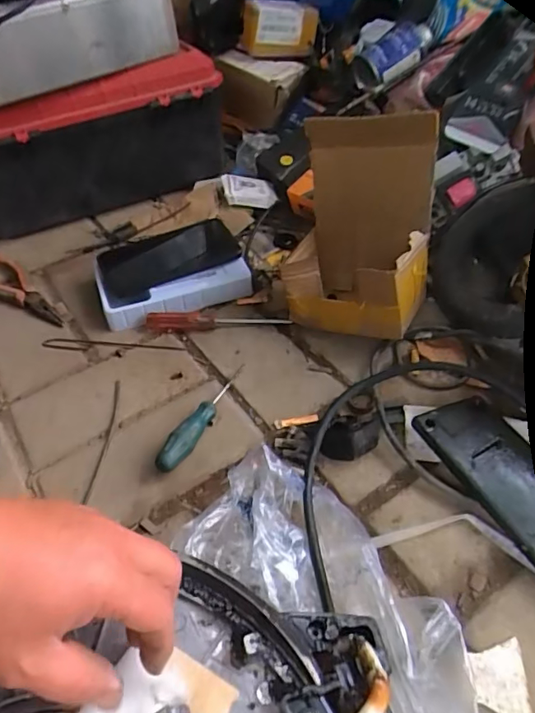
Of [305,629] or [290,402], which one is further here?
[290,402]

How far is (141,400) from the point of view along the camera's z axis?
1.670 ft

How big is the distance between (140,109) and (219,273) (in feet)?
0.81

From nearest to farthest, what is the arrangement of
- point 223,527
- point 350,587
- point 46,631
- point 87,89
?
point 46,631 → point 350,587 → point 223,527 → point 87,89

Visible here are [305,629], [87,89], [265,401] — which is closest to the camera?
[305,629]

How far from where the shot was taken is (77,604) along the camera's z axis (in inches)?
8.54

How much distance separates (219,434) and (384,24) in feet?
2.44

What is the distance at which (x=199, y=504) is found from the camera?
1.424 feet

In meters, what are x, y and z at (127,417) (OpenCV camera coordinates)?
(-0.138, 0.060, 0.497)

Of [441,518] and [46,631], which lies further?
[441,518]

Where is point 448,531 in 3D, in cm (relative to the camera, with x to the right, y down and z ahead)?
(14.6, 14.2, 40.5)

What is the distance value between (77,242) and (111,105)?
0.18 metres

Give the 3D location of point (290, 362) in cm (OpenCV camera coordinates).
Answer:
(2.5, 0.7, 53.5)

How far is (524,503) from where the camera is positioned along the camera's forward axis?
1.292 feet

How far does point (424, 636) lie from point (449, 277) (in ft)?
1.37

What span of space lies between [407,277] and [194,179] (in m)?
0.41

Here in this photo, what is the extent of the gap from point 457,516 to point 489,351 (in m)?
0.19

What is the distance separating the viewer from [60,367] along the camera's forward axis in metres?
0.55

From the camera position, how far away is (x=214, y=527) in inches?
15.83

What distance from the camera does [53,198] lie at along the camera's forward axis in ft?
2.17

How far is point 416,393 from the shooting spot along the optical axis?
0.50 meters

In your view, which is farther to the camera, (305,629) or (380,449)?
(380,449)

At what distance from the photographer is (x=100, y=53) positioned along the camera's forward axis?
62.7cm
